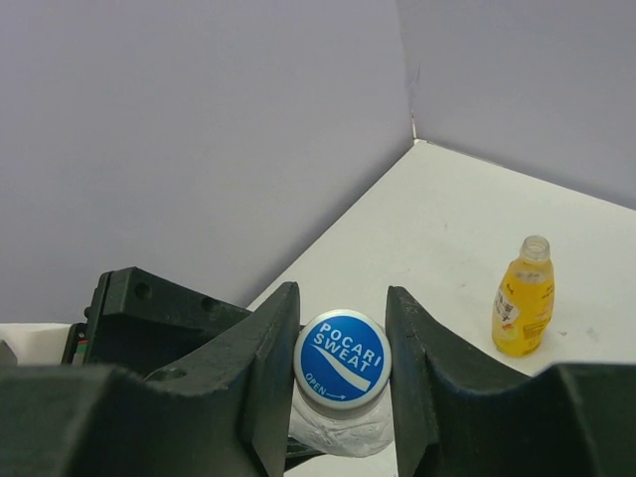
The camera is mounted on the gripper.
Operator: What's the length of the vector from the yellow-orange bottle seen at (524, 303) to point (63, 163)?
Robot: 54.7 centimeters
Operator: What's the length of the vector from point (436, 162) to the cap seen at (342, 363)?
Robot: 83.9 centimeters
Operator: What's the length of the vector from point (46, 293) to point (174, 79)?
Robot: 29.9 centimeters
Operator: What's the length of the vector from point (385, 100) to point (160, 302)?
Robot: 74.0 centimeters
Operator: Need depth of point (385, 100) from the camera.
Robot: 84.4 centimeters
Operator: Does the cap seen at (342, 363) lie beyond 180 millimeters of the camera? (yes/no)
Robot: no
